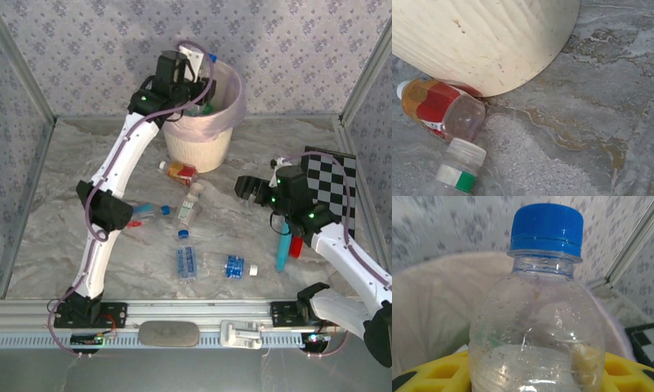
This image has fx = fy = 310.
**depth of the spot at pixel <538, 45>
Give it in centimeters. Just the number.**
32.7

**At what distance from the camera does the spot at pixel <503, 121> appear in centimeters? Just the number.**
35.3

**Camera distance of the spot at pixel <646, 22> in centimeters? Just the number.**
32.2

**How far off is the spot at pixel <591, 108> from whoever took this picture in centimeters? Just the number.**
30.8

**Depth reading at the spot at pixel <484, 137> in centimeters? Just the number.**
35.7

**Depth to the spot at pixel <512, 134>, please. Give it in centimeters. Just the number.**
34.0

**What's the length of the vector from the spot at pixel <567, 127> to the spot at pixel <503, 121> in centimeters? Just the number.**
8.0

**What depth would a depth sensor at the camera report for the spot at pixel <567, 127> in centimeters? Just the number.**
31.1

